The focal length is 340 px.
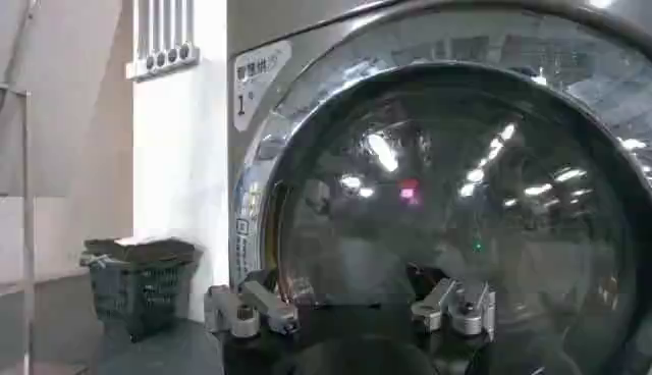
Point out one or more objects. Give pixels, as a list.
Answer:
- door (449, 173)

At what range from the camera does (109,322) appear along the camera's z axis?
1632 mm
